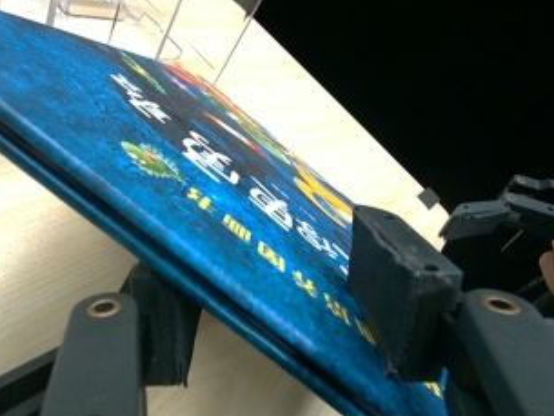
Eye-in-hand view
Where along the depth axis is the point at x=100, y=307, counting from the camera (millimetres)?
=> 68 millimetres.
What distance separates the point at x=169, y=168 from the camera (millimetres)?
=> Its depth is about 93 millimetres.
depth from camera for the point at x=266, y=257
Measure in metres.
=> Roughly 0.090 metres from the viewpoint.
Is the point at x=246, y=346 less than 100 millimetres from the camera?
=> No.
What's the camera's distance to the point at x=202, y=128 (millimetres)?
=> Maybe 172 millimetres.
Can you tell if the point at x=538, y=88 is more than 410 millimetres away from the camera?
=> Yes.
